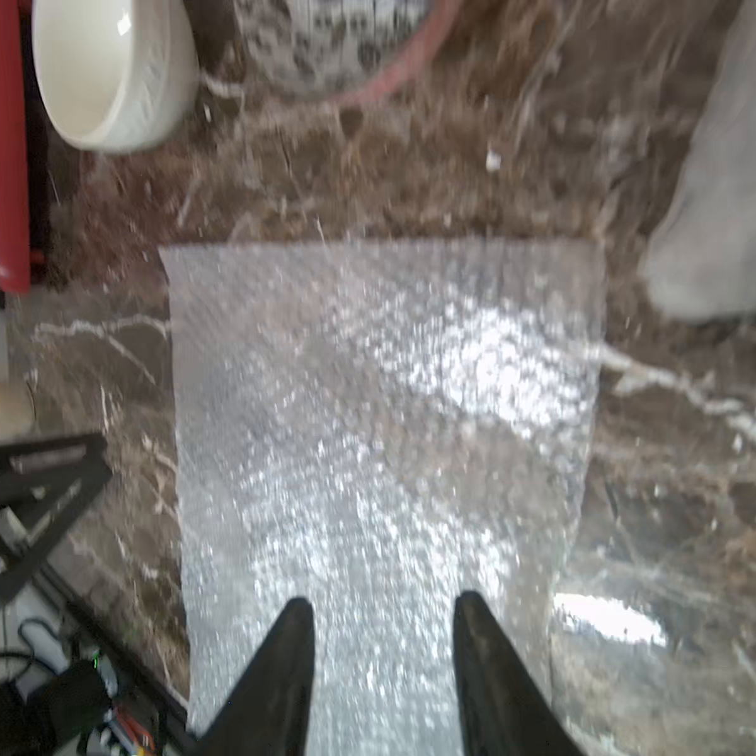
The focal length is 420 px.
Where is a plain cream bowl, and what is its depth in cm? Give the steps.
Position in the image: (113, 51)
Edges: (36, 76), (198, 76)
Apparent size = 198 - 36 = 162 px
True size ~ 10.3 cm
Depth = focal length * true size / apparent size = 420 * 10.3 / 162 = 26.7 cm
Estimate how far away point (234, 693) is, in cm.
6.7
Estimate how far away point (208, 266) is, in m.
0.307
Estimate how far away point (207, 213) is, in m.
0.300
